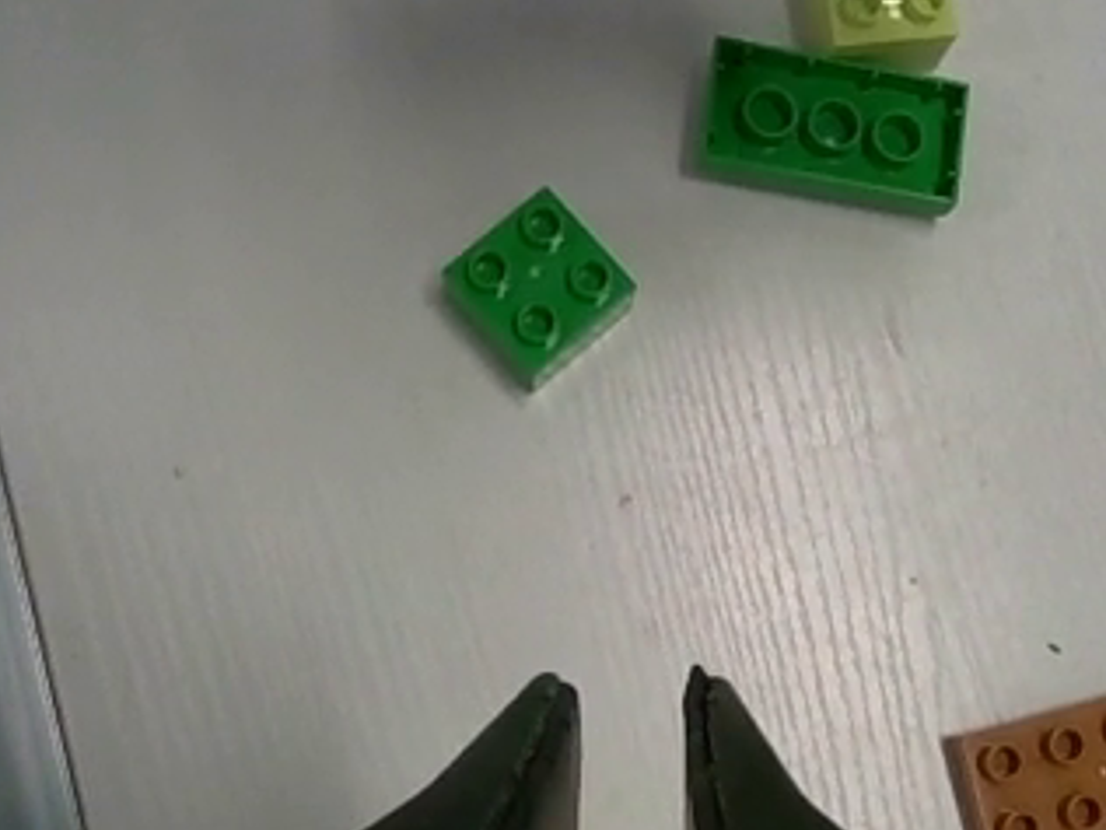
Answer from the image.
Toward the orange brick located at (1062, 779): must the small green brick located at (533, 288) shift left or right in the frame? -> right
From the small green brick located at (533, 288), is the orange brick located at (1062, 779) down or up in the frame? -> down
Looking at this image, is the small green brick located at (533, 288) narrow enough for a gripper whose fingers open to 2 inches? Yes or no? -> yes
